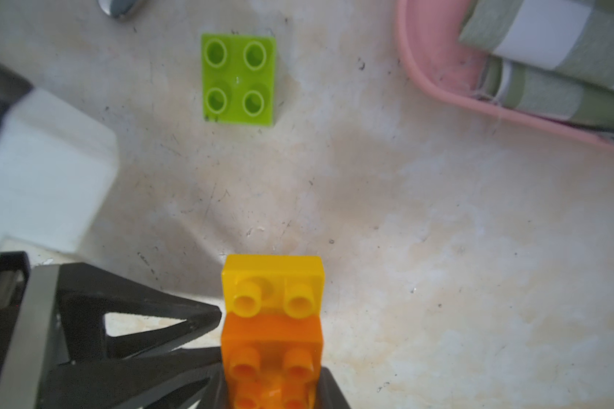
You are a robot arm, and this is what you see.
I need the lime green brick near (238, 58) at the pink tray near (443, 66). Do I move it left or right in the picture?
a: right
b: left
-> a
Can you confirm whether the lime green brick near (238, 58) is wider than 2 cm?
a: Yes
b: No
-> a
